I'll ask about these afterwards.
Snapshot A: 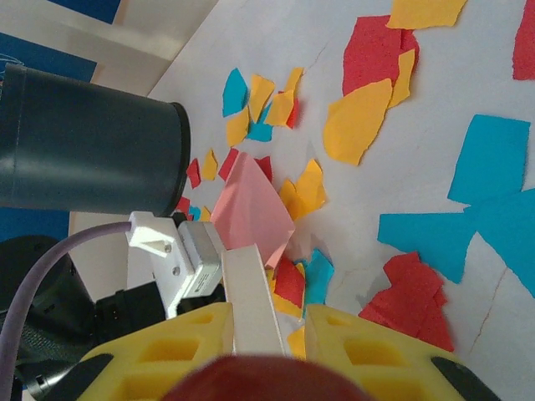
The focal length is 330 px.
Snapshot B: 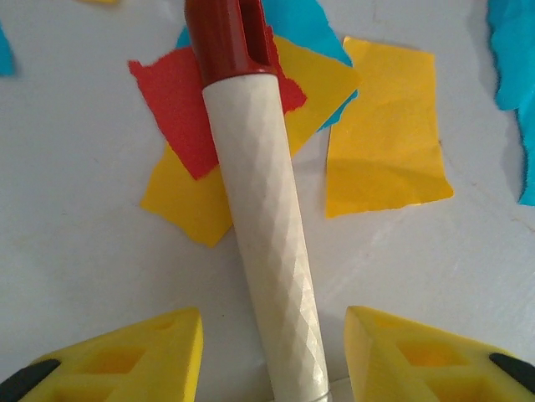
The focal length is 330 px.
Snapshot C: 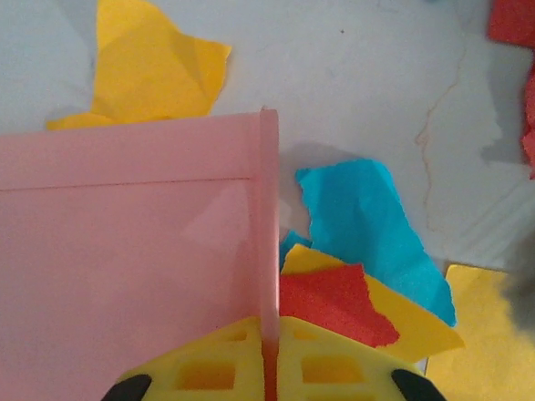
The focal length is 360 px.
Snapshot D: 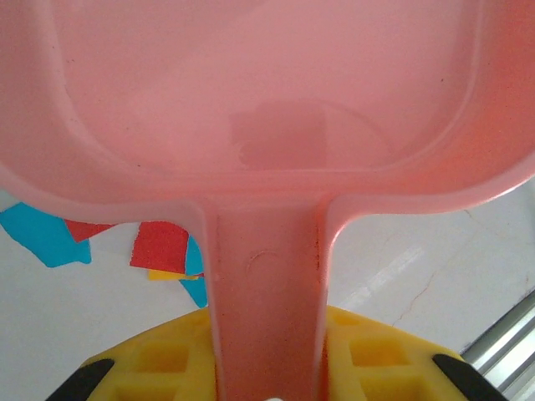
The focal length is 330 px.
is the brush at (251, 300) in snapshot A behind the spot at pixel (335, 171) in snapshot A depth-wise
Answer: no
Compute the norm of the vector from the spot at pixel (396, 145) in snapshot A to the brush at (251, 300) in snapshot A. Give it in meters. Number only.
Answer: 0.169
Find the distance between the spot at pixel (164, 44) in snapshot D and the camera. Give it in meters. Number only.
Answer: 0.091
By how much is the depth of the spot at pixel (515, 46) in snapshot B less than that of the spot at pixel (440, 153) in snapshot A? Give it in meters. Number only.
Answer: 0.102
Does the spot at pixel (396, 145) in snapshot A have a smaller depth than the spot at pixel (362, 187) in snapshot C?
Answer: no
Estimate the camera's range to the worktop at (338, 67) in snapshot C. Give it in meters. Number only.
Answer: 0.115
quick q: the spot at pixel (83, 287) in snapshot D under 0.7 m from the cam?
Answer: yes
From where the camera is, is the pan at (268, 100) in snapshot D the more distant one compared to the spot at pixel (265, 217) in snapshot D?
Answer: yes
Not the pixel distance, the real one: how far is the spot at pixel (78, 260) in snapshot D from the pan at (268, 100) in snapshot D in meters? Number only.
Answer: 0.263
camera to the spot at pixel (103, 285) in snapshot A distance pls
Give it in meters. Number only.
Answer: 0.844
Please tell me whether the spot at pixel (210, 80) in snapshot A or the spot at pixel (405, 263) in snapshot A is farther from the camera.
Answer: spot at pixel (210, 80) in snapshot A
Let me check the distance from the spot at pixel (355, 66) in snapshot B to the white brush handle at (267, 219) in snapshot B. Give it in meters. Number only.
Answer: 0.065
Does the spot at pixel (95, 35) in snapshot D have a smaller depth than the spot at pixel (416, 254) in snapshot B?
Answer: yes
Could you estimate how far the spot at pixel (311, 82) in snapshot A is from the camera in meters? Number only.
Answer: 0.337
